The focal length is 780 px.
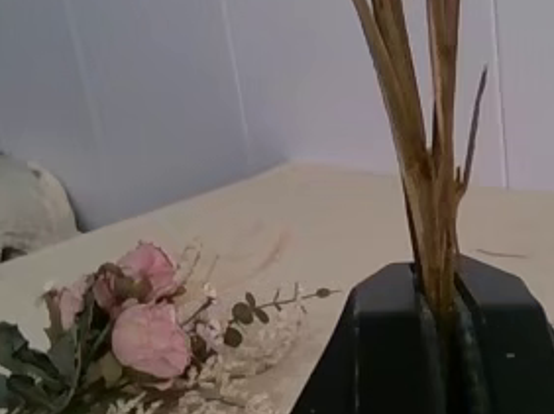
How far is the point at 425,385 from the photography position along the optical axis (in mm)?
68

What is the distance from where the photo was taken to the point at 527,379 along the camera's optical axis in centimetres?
6.7

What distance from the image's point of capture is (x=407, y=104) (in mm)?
87

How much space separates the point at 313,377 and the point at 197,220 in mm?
755

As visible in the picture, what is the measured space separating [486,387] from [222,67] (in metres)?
0.87

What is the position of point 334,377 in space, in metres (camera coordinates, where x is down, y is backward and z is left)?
(0.016, -0.071, -0.005)

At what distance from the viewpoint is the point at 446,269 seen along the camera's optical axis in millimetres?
86

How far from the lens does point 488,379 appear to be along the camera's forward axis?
0.07 m

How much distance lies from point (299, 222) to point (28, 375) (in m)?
0.41

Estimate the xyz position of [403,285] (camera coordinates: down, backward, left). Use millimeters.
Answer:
(8, -83, -14)

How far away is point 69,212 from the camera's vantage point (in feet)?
4.21

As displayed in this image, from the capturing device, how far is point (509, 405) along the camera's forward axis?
64 millimetres

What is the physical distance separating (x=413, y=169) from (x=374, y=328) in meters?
0.02

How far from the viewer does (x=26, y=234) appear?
122.1 centimetres

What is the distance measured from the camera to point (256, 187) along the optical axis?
902mm

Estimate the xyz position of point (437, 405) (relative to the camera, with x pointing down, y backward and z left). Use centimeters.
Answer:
(1.7, -6.6, -1.4)
